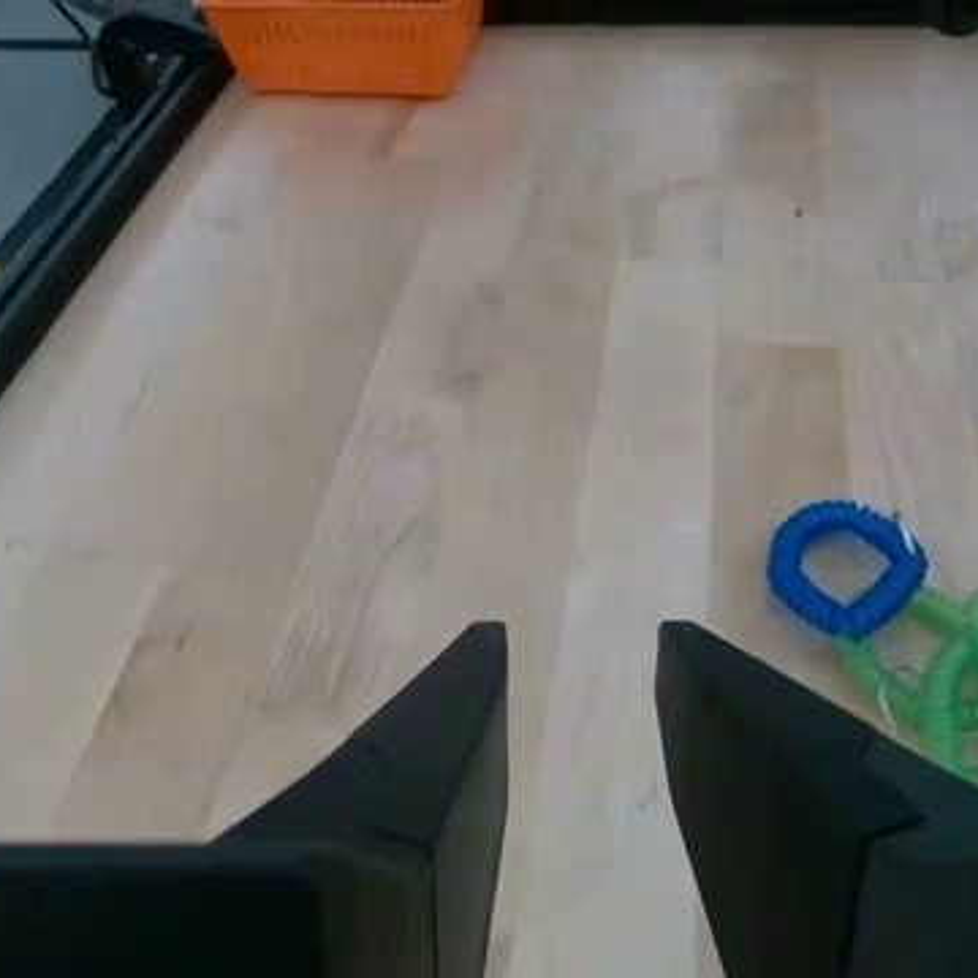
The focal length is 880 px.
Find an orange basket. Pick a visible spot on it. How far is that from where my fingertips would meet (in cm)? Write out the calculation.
Where the fingertips would meet: at (572, 652), depth ≈ 11.0 cm
Orange basket: at (305, 44), depth ≈ 48.6 cm
Forward = object depth - fingertip depth = 48.6 - 11.0 = 37.6 cm
Right of the fingertips ≈ -11.3 cm
Down from the fingertips ≈ -27.1 cm
Distance = √(forward² + right² + down²) = √(37.6² + (-11.3)² + (-27.1)²) = 47.7 cm
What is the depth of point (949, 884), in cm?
4.8
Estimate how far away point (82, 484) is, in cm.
34.1
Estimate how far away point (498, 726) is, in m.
0.08
